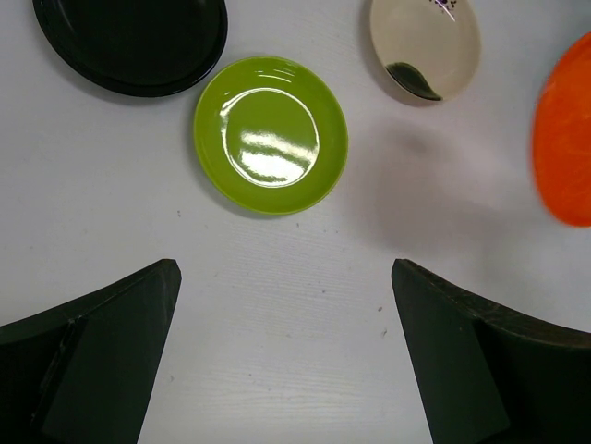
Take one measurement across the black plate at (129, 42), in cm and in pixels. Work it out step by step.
Real size: about 13.3 cm
Opposite edges: (54, 48), (223, 48)
Size in the image = 223 - 54 = 169 px
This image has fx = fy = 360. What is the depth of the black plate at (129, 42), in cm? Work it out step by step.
Depth = focal length * real size / size in the image = 360 * 13.3 / 169 = 28.3 cm
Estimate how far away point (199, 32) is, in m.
0.323
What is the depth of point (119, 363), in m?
0.102
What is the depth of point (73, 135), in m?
0.298
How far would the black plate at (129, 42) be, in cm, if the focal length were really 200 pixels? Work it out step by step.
Depth = focal length * real size / size in the image = 200 * 13.3 / 169 = 15.7 cm
